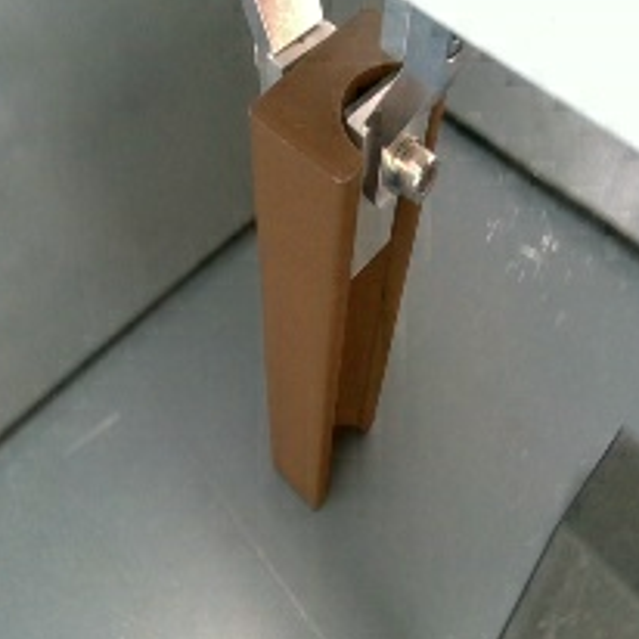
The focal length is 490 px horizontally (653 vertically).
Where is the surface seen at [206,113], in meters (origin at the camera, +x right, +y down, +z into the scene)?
(-0.066, -0.091, 0.280)

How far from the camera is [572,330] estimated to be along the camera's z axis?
27.7cm

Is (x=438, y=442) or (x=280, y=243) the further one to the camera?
(x=438, y=442)

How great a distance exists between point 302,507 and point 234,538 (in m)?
0.033

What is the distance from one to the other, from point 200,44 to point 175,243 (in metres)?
0.088

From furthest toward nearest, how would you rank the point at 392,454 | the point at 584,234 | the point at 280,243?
1. the point at 584,234
2. the point at 392,454
3. the point at 280,243

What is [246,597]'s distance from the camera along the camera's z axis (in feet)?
0.683

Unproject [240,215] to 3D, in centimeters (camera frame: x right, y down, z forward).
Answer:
(-4.8, -4.8, 29.4)

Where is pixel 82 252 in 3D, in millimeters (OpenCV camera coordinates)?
(-124, -26, 246)

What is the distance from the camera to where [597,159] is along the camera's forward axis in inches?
11.99

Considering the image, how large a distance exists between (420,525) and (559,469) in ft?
0.240

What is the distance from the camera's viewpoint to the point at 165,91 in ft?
0.876

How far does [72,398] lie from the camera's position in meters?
0.248

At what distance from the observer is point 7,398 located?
0.230 m

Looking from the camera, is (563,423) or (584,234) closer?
(563,423)

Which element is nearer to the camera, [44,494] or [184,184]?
[44,494]

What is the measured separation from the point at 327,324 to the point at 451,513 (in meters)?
0.122

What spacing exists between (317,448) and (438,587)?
7.6 cm

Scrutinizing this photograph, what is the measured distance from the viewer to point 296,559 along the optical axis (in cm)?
21.6

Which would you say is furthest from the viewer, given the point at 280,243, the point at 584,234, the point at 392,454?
the point at 584,234

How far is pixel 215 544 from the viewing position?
218 mm

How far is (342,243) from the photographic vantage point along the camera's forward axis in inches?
5.05

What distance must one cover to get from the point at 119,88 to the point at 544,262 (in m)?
0.256
